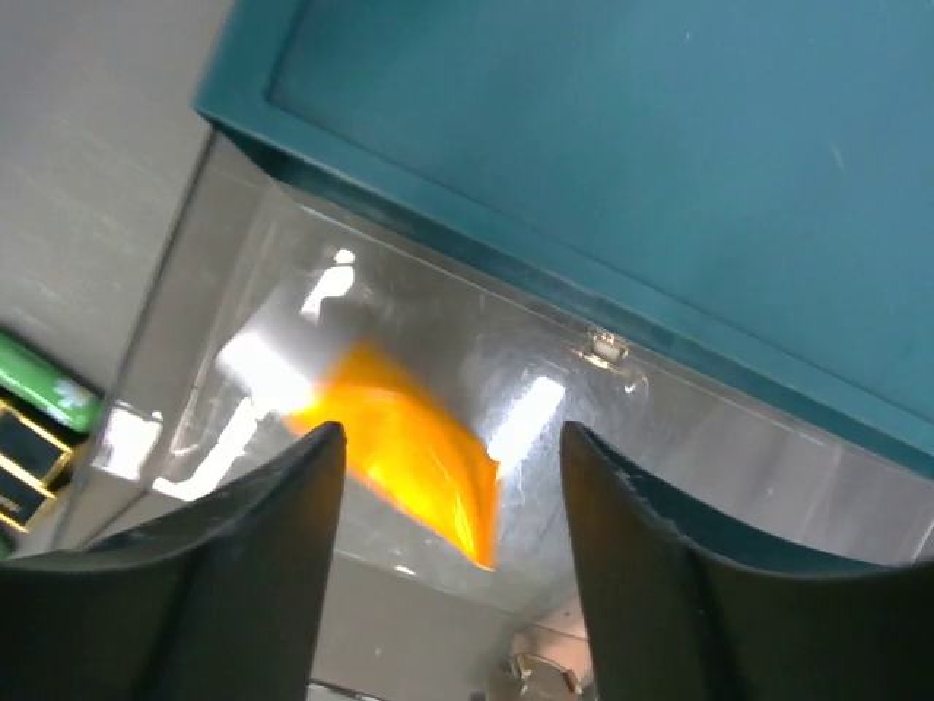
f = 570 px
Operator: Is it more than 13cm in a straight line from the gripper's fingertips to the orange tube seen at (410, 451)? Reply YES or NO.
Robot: NO
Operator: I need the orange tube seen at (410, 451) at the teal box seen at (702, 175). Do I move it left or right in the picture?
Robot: right
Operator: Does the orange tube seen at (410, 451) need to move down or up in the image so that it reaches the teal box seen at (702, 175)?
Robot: up
